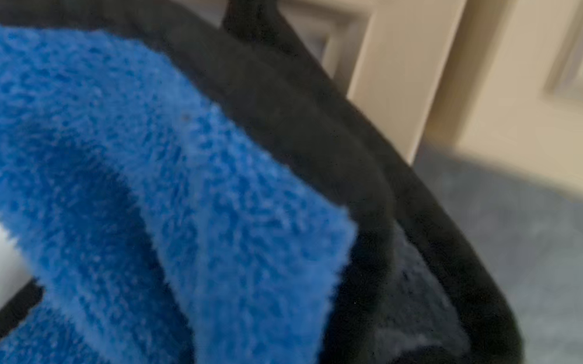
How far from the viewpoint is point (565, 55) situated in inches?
3.62

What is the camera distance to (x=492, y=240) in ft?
0.410

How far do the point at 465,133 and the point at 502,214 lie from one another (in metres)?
0.038

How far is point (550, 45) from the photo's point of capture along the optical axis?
0.091m

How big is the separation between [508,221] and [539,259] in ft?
0.048

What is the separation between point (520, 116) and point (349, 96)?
38 mm

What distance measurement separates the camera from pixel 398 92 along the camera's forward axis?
0.307 feet

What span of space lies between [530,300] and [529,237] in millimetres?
19

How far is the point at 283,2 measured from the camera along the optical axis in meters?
0.086

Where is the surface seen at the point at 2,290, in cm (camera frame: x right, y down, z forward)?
(-8.7, 3.0, 11.1)

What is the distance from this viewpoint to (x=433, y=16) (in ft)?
0.285

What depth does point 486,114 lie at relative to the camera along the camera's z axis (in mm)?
95

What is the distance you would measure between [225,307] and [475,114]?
0.230 feet

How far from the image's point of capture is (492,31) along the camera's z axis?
0.090 metres

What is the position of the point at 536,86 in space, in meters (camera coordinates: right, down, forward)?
(0.053, -0.021, 0.094)

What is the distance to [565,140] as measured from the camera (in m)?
0.098

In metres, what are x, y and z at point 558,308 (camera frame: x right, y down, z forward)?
(0.076, 0.033, 0.133)
